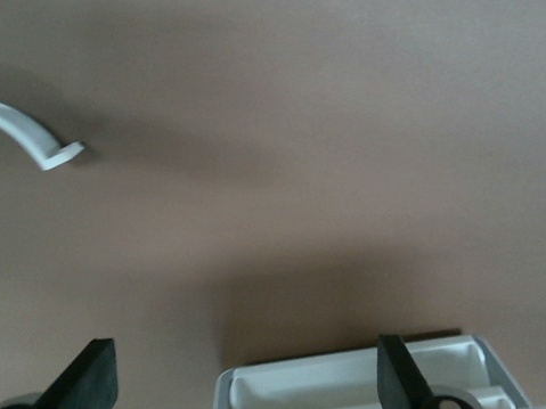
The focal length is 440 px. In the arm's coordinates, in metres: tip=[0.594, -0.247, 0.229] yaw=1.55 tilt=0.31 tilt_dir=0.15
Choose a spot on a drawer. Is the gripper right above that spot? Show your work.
Drawer: at (365, 391)
Where the gripper would land: (248, 147)
Gap right in the image: about 0.107 m
Gap up in the image: about -0.252 m
Image right, in the arm's axes = (cos(yaw), sin(yaw)) = (cos(1.55), sin(1.55)) = (0.021, 1.000)
Image up, in the arm's axes = (-sin(yaw), cos(yaw)) = (-1.000, 0.021)
Move = gap right * image right + gap up * image up = 0.107 * (0.021, 1.000) + (-0.252) * (-1.000, 0.021) = (0.254, 0.102) m
Target = tip + move = (0.594, -0.247) + (0.254, 0.102) = (0.848, -0.145) m
Length of the move = sqrt(0.254^2 + 0.102^2) = 0.274 m
Lined up (within 0.02 m)? 0.274 >= 0.02, so no
